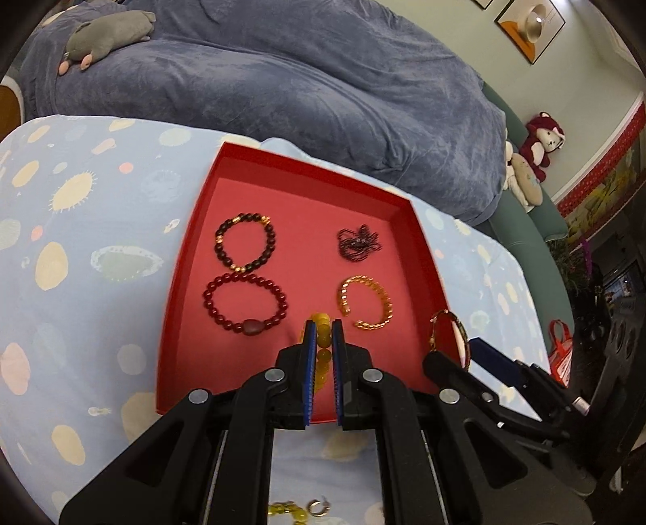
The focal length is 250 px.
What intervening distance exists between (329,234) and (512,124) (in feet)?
6.50

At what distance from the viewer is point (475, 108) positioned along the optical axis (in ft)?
3.07

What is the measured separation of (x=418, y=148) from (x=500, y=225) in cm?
58.5

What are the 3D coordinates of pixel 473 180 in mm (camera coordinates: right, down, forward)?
(664, -362, 912)

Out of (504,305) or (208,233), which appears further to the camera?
(504,305)

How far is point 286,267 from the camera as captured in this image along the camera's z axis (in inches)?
9.02

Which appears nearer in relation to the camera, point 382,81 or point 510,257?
point 510,257

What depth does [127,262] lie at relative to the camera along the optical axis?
161 mm

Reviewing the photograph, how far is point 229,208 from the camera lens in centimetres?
23.5

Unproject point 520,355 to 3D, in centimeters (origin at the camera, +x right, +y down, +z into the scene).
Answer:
(36.9, 17.5, 33.3)

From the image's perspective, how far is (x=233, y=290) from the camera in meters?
0.20

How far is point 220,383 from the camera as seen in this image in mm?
151

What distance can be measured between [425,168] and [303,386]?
91.3cm

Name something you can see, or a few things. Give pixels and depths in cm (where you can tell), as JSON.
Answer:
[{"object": "thin gold bangle", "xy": [450, 335]}, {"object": "tangled dark bead string", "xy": [359, 241]}, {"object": "open gold cuff", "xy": [366, 301], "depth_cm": 24.8}, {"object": "red bead bracelet", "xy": [246, 303]}, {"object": "yellow bead bracelet", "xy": [320, 343]}, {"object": "red tray", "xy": [291, 170], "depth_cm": 25.5}]

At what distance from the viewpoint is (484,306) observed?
1.137 ft

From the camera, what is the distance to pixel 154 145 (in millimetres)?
236

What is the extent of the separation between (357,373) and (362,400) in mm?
12

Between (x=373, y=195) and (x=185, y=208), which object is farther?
(x=373, y=195)
